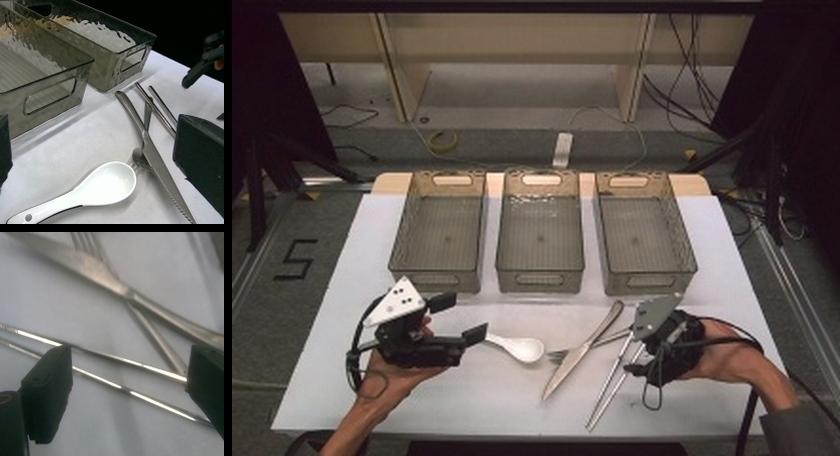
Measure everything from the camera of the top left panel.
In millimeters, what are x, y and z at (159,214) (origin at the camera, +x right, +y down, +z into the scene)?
(49, 107, 238)

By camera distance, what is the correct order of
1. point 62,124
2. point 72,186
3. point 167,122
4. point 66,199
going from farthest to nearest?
point 167,122
point 62,124
point 72,186
point 66,199

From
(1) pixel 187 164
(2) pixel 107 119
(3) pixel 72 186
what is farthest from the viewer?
(2) pixel 107 119

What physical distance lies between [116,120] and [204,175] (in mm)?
248

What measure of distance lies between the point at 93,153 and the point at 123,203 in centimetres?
6.8

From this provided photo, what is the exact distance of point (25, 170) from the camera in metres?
0.224

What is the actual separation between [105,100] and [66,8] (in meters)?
0.305

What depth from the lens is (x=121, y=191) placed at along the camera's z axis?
0.231 metres

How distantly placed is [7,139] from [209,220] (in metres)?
0.244

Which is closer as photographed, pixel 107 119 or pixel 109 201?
pixel 109 201

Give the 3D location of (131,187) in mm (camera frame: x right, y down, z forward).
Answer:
(19, 77, 230)

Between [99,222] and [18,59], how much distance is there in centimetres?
31.4

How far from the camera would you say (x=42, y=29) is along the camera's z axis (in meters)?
0.335

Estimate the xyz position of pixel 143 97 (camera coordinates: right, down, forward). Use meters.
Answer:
(0.054, -0.026, 0.404)

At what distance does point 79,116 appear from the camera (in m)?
0.318

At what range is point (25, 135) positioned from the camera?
10.25 inches

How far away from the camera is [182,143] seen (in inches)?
3.88

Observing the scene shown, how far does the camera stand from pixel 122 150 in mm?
292

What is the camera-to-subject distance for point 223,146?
80 millimetres

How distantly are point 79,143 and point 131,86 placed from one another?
0.188 meters

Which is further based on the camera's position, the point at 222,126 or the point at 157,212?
the point at 222,126

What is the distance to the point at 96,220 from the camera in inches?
8.29

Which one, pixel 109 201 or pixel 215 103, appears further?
pixel 215 103
